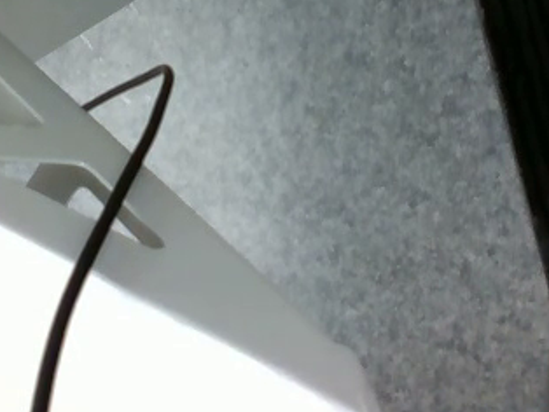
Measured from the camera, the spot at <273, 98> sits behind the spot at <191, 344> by 29.0 inches.
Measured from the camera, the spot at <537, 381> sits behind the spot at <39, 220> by 33.2 inches.
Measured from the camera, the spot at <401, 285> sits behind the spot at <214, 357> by 32.3 inches.
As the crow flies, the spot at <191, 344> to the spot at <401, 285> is 32.9 inches.
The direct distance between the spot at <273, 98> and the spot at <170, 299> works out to 29.2 inches.
